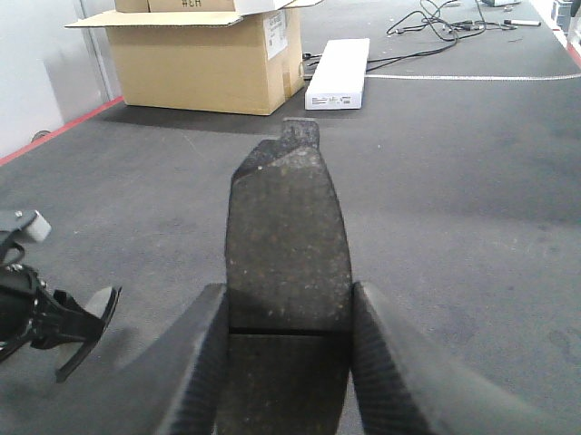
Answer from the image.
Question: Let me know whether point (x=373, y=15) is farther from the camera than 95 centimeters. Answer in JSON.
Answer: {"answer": true}

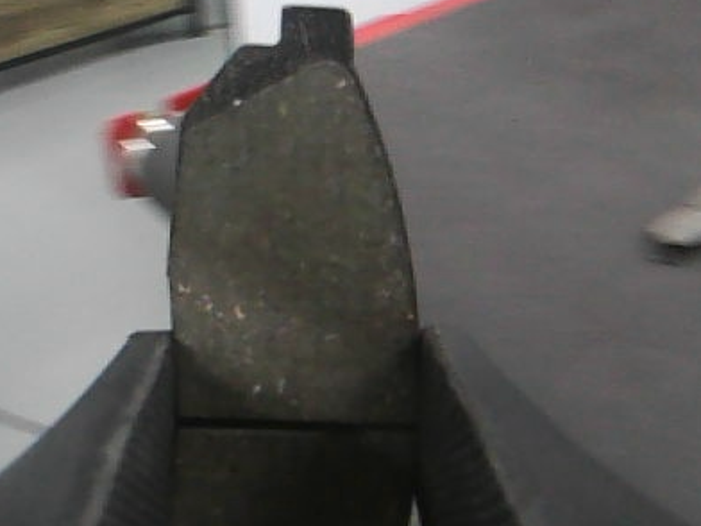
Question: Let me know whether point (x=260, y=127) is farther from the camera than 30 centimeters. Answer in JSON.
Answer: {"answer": false}

